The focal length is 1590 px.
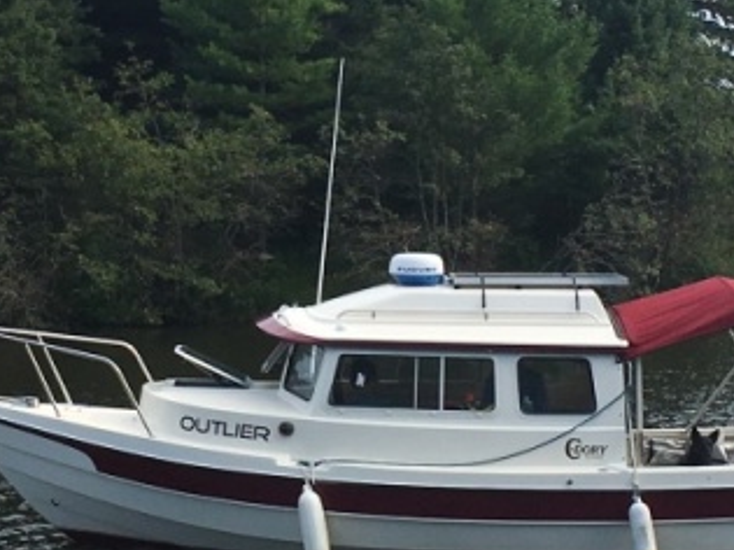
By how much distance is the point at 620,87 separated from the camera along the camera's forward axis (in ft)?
221

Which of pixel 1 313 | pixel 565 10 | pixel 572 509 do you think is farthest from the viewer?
pixel 565 10

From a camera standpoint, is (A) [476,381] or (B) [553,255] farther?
(B) [553,255]

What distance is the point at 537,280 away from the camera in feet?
78.9

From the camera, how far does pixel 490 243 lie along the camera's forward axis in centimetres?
6380

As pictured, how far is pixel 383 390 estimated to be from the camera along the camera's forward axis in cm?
2243

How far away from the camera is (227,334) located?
181 ft

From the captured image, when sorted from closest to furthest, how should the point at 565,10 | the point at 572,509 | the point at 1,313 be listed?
the point at 572,509 → the point at 1,313 → the point at 565,10

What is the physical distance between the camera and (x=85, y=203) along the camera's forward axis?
2369 inches

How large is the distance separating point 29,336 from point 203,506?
12.4 ft

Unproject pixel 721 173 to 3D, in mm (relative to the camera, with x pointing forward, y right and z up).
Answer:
(62596, 13827, 3964)

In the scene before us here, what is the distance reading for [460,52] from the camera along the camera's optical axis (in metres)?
62.8

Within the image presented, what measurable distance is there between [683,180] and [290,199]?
51.4 ft

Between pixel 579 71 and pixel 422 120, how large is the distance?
30.5ft

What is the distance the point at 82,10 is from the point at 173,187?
12.7 meters

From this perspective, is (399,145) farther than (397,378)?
Yes

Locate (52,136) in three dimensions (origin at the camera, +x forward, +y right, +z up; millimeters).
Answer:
(60687, -12052, 5312)

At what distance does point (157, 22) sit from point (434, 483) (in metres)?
54.8

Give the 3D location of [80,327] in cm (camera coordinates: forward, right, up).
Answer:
(5880, -1062, -194)

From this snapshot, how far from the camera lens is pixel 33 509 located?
24519 millimetres

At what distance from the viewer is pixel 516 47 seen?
221ft

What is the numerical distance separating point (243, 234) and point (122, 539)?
42.9 metres

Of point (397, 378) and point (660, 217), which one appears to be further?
point (660, 217)
